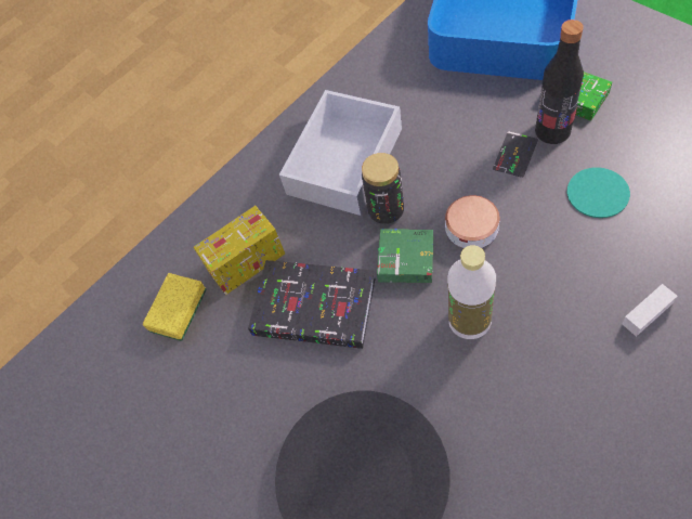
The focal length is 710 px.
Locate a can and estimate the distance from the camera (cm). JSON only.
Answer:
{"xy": [472, 221], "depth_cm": 111.6}

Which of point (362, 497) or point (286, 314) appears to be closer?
point (362, 497)

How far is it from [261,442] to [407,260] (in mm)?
353

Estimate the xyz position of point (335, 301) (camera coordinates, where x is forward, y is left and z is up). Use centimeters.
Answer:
(108.8, 1.7, -6.5)

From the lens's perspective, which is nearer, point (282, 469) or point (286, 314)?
point (282, 469)

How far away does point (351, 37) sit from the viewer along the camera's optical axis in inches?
99.35

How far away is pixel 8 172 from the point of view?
242.3 centimetres

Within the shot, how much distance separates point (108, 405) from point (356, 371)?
0.386 m

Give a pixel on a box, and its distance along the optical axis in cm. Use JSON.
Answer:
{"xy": [239, 249], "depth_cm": 109.4}

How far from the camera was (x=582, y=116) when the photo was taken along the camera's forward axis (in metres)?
1.227

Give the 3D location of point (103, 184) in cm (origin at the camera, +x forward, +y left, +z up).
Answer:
(234.0, 80.8, 24.9)

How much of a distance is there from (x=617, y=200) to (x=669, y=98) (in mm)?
240

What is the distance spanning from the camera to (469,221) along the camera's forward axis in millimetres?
1117

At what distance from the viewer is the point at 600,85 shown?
122.2 cm

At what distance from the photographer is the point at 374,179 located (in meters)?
1.072

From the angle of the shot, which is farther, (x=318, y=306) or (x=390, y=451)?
(x=318, y=306)

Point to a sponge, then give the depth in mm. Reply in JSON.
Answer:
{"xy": [174, 307], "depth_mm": 1118}

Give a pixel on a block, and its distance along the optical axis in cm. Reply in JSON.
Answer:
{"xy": [649, 310], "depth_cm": 101.6}

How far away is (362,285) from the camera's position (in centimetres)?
109.6

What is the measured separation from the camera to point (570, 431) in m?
0.972

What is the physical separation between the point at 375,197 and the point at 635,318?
1.375ft
